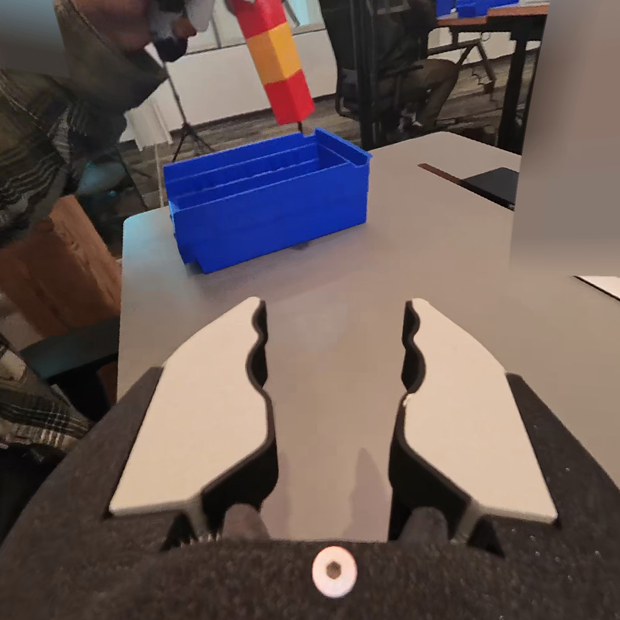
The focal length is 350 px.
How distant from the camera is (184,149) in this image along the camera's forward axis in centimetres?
415.5

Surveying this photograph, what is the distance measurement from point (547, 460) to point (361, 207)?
520mm

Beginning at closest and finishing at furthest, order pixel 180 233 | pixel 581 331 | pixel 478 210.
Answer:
1. pixel 581 331
2. pixel 180 233
3. pixel 478 210

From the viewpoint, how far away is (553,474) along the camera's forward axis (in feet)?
0.203

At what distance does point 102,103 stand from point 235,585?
48.2 cm

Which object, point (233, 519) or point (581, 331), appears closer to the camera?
point (233, 519)

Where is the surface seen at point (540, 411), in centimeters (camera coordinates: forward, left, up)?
(7.5, -5.3, -2.3)

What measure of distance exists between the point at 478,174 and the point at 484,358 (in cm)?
67.2

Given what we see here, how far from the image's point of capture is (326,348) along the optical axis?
0.374m

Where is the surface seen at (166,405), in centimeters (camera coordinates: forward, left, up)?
(8.1, 3.2, -2.2)

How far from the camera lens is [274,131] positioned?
13.811ft

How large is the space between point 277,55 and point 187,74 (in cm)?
495.7

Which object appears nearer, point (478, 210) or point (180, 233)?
point (180, 233)

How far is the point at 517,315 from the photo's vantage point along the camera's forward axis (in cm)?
36.3

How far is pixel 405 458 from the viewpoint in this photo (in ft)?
0.223

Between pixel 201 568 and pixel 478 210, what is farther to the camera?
pixel 478 210

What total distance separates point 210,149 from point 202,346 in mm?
4179

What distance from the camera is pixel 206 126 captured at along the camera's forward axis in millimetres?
4764

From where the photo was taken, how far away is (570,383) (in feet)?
0.950

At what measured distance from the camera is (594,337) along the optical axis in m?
0.322

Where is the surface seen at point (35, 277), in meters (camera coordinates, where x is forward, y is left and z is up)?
(0.764, 0.548, 0.062)

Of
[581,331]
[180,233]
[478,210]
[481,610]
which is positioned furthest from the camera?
[478,210]
